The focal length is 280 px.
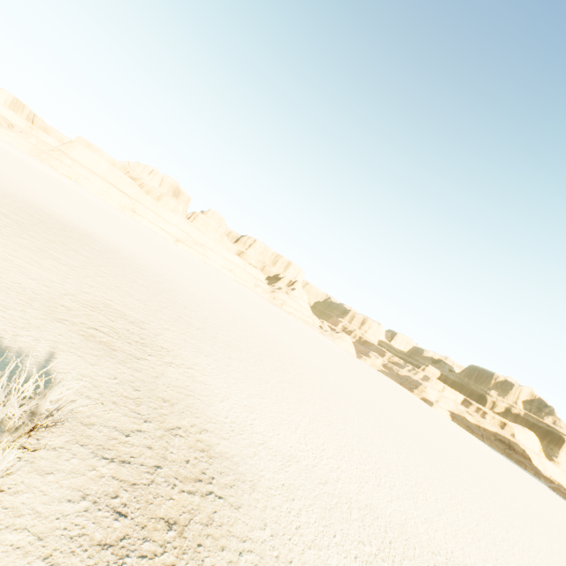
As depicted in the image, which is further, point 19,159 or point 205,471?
point 19,159

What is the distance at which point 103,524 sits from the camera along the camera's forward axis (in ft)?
14.0

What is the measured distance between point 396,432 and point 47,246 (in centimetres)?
2729

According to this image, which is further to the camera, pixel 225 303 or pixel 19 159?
pixel 19 159

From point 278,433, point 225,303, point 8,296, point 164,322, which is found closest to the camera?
point 8,296

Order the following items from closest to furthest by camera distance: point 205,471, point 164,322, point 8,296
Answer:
point 205,471
point 8,296
point 164,322

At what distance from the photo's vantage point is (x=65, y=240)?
18.0 m

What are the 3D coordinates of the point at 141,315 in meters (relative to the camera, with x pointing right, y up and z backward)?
(-6.78, -1.54, -13.52)

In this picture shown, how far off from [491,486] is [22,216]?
138 feet

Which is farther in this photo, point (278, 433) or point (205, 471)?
point (278, 433)

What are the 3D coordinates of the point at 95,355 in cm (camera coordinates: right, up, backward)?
(-544, -212, -823)

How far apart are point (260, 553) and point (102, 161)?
96.0 metres

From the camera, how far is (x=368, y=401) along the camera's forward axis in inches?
1159

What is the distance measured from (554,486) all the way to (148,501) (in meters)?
89.5

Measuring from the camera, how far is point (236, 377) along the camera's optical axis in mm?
13352

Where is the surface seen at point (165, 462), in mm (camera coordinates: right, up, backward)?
(-2515, -3863, -6074)

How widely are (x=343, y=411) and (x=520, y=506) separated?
20877 mm

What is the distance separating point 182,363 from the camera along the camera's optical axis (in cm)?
1120

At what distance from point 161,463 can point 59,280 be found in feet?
31.4

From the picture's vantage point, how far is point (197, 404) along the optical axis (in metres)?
9.03

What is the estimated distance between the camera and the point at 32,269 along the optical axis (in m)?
11.1

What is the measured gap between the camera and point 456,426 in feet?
222

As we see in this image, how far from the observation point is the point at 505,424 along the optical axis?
251 feet
